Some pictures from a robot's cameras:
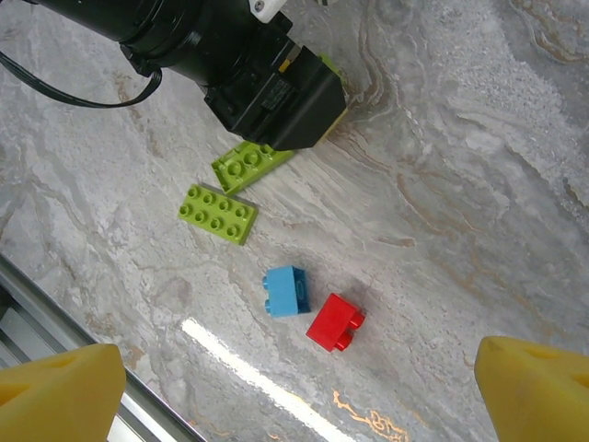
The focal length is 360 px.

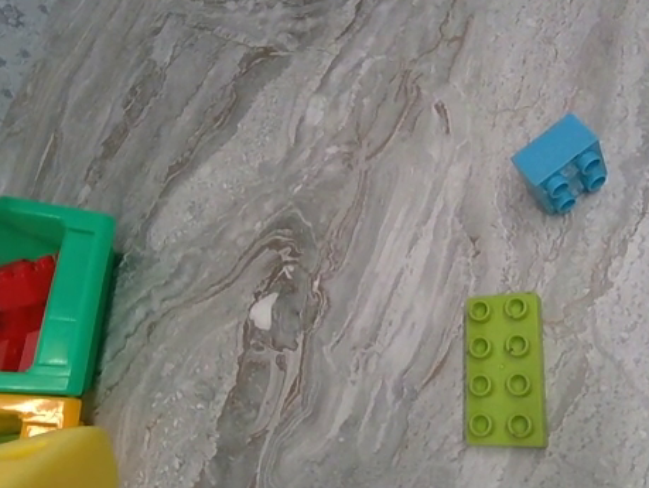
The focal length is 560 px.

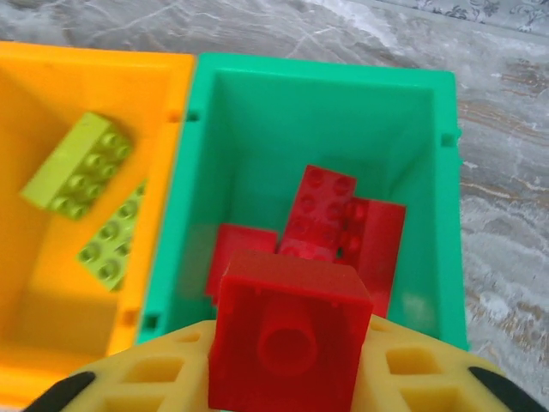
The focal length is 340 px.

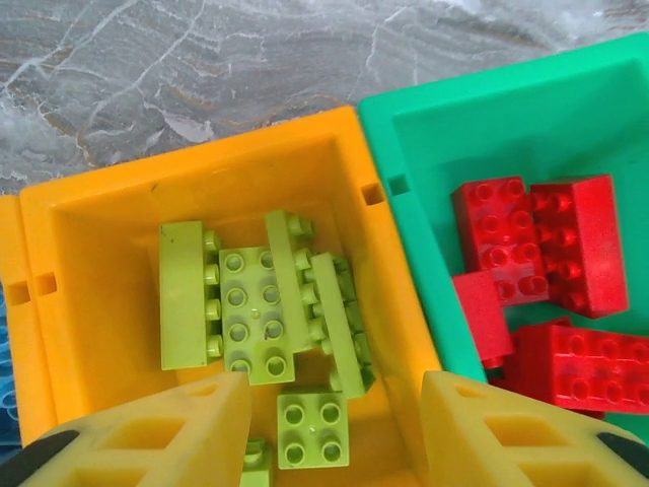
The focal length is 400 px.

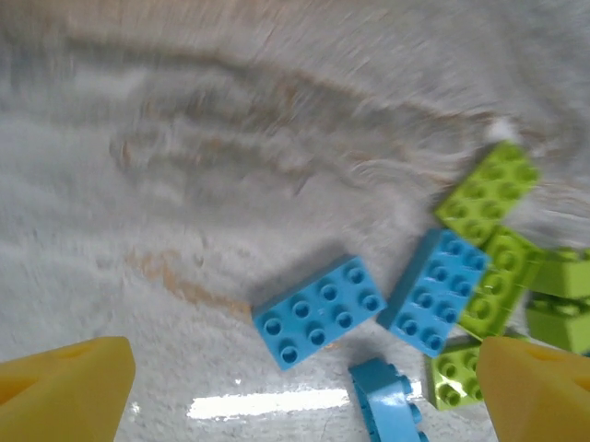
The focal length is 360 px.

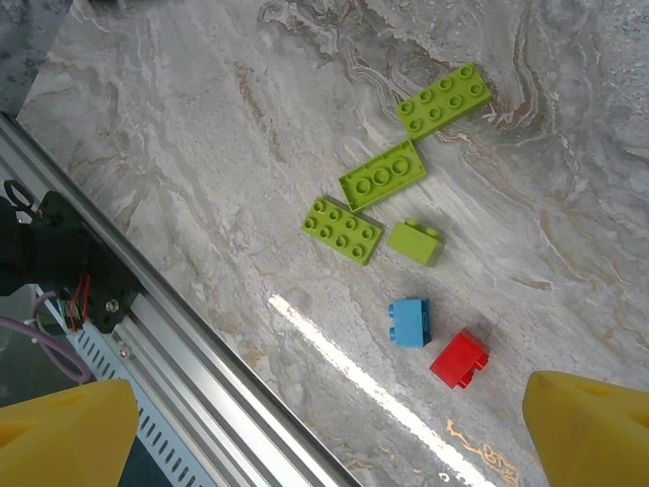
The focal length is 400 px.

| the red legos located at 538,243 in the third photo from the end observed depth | 193 millimetres. |
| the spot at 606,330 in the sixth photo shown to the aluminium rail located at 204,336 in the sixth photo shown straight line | 321 millimetres. |
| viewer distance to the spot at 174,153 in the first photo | 327 millimetres. |
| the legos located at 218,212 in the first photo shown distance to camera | 290 millimetres. |
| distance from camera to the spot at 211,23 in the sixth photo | 411 millimetres. |
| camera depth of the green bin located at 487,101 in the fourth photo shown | 147 millimetres. |
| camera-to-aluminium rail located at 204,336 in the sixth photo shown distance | 377 millimetres. |
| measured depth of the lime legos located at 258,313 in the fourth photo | 182 millimetres. |
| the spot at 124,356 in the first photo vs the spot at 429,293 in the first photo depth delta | 58 millimetres. |
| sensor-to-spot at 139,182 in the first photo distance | 332 millimetres. |
